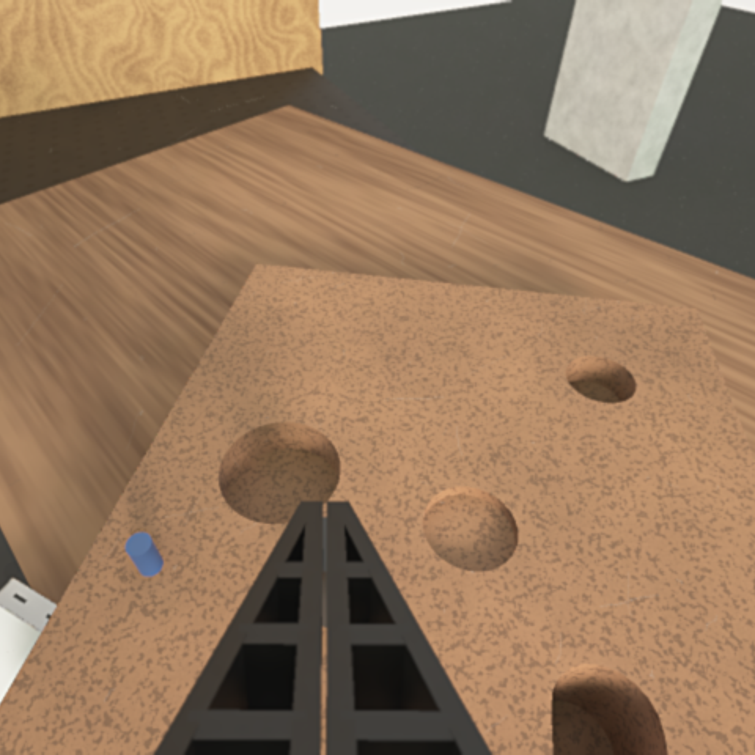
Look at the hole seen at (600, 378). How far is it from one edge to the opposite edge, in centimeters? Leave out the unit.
2.4
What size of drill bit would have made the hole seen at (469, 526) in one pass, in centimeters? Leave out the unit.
2.7
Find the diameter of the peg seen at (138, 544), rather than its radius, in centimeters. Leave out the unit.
0.7
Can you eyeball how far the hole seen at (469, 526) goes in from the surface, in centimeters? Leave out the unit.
0.5
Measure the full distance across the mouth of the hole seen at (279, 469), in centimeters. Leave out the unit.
4.0
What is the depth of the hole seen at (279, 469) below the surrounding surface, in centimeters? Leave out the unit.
1.5
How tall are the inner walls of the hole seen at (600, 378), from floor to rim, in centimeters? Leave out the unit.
1.4
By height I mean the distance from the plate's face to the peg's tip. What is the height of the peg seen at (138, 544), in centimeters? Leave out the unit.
1.2
